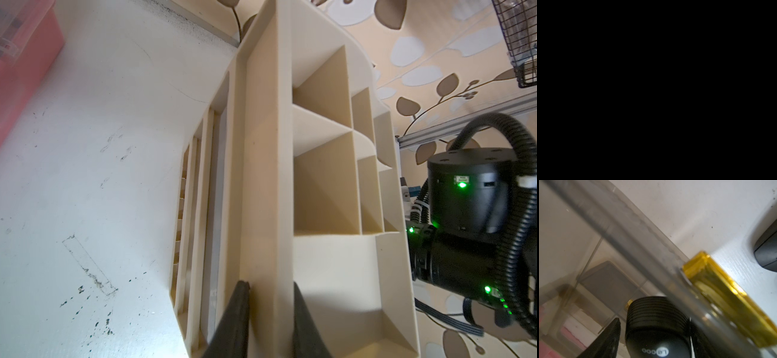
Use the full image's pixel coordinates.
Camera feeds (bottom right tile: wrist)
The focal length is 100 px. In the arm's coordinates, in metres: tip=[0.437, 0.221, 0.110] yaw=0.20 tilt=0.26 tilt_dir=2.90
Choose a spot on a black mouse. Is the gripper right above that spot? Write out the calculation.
Black mouse: at (656, 328)
Spot straight below the gripper: (653, 324)
Error right in the image ≈ 0.006 m
Error up in the image ≈ 0.018 m, ignoring height (the point only appears below the landing spot because of the viewpoint)
Image right, in the arm's axes = (cos(yaw), sin(yaw)) = (cos(0.20), sin(0.20)) = (0.980, 0.199)
Image up, in the arm's axes = (-sin(yaw), cos(yaw)) = (-0.199, 0.980)
Move = error right × image right + error up × image up = 0.006 × (0.980, 0.199) + 0.018 × (-0.199, 0.980) = (0.002, 0.019) m
Target = tip + move = (0.437, 0.221) + (0.002, 0.019) = (0.439, 0.240) m
Length of the move = √(0.002² + 0.019²) = 0.019 m
Lined up (within 0.02 m)? 0.019 < 0.02, so yes
